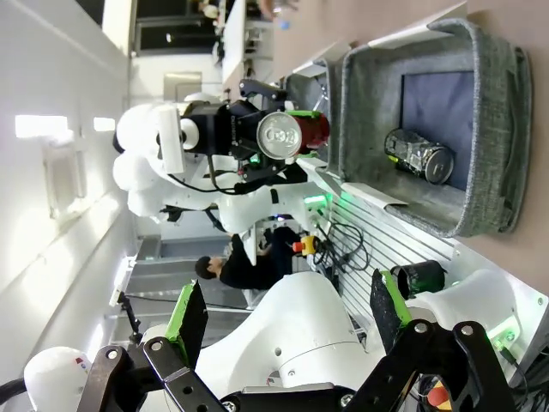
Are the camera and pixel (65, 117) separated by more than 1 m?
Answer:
Yes.
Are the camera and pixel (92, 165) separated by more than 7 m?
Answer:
No.
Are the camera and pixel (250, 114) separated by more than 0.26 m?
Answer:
Yes.
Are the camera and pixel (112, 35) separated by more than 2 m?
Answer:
Yes.
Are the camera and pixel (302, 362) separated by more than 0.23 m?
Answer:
Yes.
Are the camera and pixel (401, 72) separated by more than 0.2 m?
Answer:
Yes.
